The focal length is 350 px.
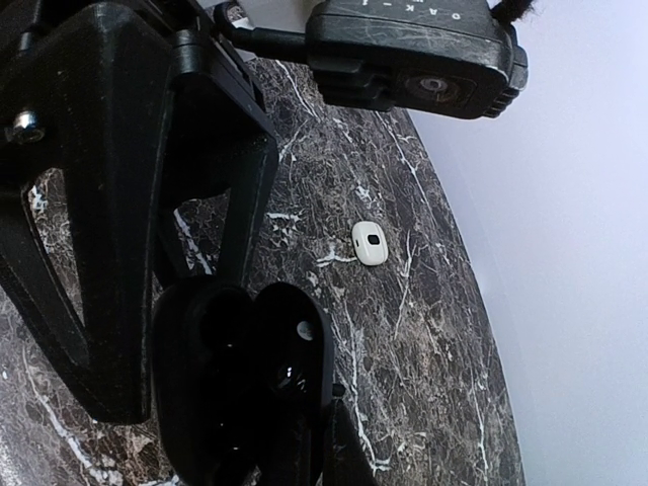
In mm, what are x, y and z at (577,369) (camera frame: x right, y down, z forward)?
(473, 224, 471)

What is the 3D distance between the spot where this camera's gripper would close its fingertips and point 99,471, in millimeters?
198

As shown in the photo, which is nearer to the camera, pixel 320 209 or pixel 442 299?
pixel 320 209

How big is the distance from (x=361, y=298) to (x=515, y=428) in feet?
1.551

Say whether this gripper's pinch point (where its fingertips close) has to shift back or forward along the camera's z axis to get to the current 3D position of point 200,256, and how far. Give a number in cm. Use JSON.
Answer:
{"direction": "forward", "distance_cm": 19.1}

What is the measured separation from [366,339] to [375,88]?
0.318 metres

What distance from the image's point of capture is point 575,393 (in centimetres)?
47.0

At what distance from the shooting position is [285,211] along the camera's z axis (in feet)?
1.182

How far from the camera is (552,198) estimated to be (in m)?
0.494

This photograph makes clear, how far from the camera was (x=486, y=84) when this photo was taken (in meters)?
0.073

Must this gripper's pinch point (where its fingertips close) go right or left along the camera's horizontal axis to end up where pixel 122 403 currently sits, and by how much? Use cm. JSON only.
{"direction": "left", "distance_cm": 4.3}

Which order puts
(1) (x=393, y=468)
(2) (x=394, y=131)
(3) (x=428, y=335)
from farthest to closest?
(2) (x=394, y=131) > (3) (x=428, y=335) > (1) (x=393, y=468)

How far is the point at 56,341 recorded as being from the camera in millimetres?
62

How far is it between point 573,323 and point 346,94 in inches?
24.19

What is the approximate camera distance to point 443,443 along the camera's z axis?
0.389m

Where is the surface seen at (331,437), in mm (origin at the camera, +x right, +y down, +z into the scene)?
(4, 46, 73)

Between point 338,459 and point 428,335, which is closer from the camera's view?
point 338,459

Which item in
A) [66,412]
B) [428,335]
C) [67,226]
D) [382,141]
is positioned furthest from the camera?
[382,141]

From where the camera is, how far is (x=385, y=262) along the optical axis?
0.433m

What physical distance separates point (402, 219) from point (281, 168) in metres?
0.207

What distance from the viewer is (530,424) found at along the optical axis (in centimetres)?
53.4

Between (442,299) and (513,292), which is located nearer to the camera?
(442,299)

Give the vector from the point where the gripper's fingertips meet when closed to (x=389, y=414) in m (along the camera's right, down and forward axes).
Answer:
(0.084, 0.139, 0.258)

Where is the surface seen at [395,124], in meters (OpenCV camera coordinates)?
(0.148, -0.218, 0.594)

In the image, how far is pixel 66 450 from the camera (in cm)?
16.4

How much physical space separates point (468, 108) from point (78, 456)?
0.939 feet
